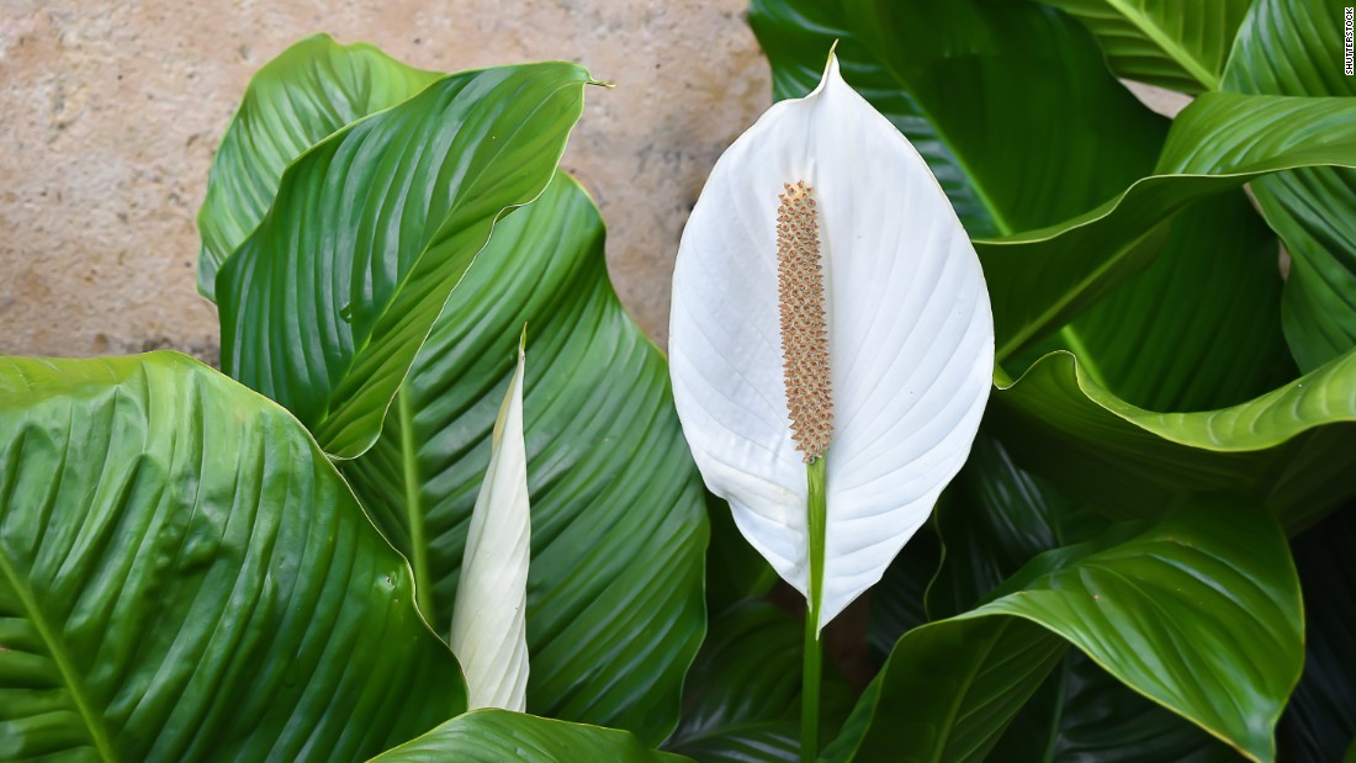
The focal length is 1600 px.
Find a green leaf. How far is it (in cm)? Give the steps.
Location: (572, 471)
Edge pixels: (496, 231), (641, 738)
Size in pixels = √((641 - 496)² + (738 - 231)²) = 527 px
Actual size ≈ 17.2 cm
Depth = focal length · actual size / size in pixels = 1600 · 17.2 / 527 = 52.2 cm
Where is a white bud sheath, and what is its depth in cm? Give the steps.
Location: (864, 337)
Edge pixels: (831, 59), (836, 613)
Size in pixels = √((836 - 831)² + (613 - 59)²) = 554 px
Actual size ≈ 14.4 cm
Depth = focal length · actual size / size in pixels = 1600 · 14.4 / 554 = 41.6 cm
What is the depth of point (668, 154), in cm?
62.1
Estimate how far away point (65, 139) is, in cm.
55.6
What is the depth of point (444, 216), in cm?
46.2
